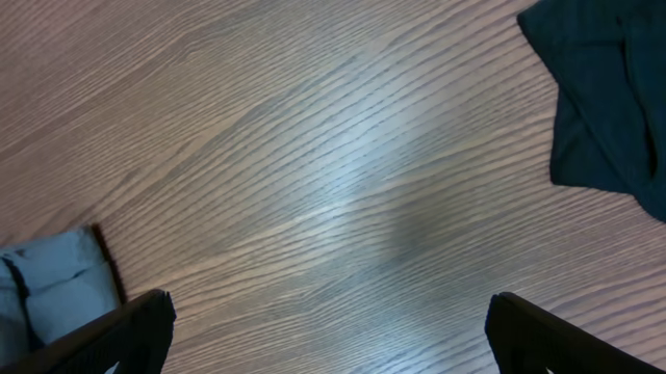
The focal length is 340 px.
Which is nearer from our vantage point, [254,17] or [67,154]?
[254,17]

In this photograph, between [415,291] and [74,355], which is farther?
[415,291]

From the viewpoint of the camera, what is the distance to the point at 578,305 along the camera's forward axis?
30.2cm

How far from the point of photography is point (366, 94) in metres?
0.323

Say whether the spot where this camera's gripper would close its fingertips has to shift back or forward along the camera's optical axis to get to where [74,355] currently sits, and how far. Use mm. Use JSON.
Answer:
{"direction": "back", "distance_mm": 35}

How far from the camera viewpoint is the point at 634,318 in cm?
29.6

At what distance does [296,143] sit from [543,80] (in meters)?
0.233

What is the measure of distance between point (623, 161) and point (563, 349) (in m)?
0.302

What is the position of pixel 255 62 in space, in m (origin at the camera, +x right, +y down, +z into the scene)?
(-0.075, -0.124, 0.338)

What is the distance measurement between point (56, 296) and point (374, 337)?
33.2cm

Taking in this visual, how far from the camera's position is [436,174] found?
0.316 metres

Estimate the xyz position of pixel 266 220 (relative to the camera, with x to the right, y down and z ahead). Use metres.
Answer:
(-0.064, 0.036, 0.345)

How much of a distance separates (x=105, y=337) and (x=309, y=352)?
0.312 metres

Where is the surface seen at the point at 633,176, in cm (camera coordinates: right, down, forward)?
(25.6, -0.8, 28.3)

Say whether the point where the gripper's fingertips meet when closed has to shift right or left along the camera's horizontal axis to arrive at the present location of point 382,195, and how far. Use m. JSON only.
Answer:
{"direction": "right", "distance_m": 0.050}

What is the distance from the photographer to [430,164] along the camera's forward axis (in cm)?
31.7

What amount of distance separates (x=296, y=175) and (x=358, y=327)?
0.165 meters

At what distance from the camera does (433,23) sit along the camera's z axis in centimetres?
31.0

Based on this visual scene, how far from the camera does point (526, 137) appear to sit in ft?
0.991

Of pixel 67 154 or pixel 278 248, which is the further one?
pixel 67 154

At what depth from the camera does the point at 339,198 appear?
33.2cm

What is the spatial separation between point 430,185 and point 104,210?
353 millimetres

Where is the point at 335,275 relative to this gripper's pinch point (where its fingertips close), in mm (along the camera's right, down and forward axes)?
(6, 55, 242)

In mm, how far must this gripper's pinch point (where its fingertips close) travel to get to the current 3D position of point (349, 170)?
240

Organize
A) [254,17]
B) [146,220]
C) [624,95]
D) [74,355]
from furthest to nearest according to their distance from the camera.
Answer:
[146,220] > [254,17] > [624,95] > [74,355]

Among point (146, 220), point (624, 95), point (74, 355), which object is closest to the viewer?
point (74, 355)

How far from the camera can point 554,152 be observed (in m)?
0.298
